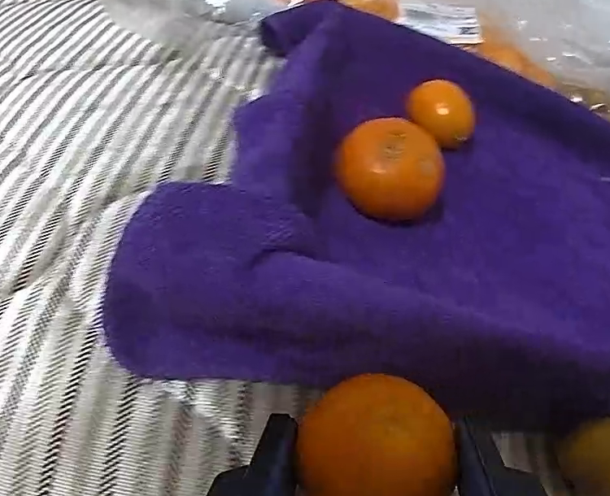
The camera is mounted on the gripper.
[INFO] distance between the purple towel located at 465,241 and the point at 153,21 (inches): 8.4
[INFO] the purple towel located at 465,241 camera depth (inches): 7.7
[INFO] depth difference (the point at 143,308 farther than the large orange located at 375,453) (inches): 1.0
[INFO] closer one (the point at 153,21, the point at 276,249): point at 276,249
[INFO] the point at 522,288 distance from lens (inches): 7.3
